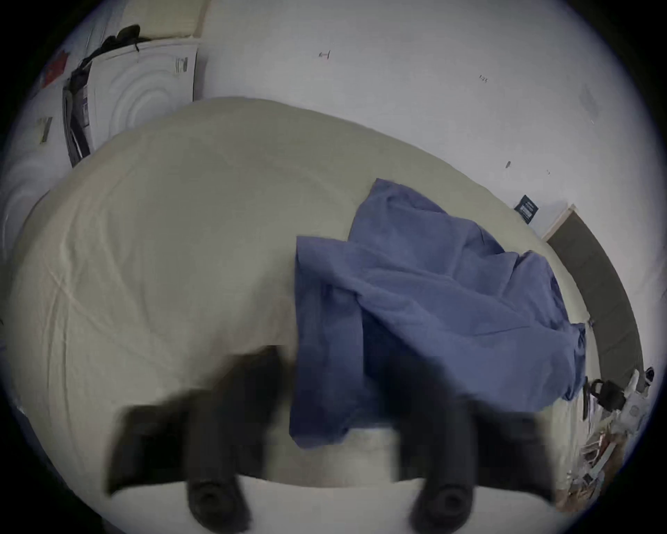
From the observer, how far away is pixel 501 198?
0.769m

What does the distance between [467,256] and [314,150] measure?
11.52 inches

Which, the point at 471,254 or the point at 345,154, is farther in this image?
the point at 345,154

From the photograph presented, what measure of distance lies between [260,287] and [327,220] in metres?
0.099

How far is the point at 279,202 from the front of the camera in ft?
0.635

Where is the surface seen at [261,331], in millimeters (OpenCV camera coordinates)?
(-47, 41, 117)

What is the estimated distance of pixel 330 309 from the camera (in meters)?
0.137

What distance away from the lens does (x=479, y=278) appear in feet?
0.646

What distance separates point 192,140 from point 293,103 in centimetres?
66.1

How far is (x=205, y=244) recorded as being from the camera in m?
0.141

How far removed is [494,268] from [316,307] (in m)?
0.232

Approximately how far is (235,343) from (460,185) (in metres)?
0.666

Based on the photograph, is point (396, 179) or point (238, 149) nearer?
point (238, 149)

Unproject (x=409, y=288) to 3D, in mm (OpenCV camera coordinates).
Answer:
(66, 18, 165)

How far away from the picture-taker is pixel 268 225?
0.561 ft

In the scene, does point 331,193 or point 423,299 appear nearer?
point 423,299

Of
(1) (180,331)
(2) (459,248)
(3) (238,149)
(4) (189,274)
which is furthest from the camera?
(3) (238,149)

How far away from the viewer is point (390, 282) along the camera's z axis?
6.44 inches

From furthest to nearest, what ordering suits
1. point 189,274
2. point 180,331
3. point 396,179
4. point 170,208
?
point 396,179 → point 170,208 → point 189,274 → point 180,331

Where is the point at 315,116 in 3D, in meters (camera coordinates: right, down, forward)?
(-0.062, -0.524, 0.551)

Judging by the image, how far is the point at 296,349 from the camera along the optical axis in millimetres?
117

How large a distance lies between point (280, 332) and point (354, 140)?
1.573ft

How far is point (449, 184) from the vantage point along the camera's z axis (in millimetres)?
438
